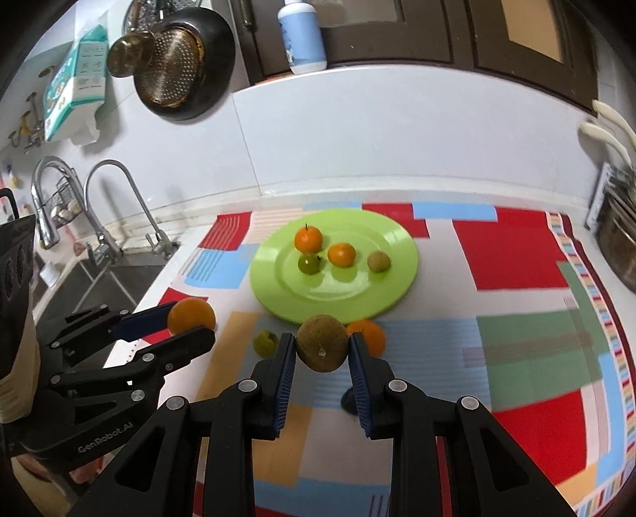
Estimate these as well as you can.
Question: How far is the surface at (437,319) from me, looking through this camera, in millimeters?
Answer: 239 mm

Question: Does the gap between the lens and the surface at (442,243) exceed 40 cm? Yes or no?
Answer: no

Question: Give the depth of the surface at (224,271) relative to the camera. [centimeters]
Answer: 35.7 cm

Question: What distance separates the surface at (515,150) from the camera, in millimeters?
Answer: 273 mm

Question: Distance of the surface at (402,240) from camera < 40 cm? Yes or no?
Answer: yes

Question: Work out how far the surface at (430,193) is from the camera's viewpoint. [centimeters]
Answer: 36.0 cm

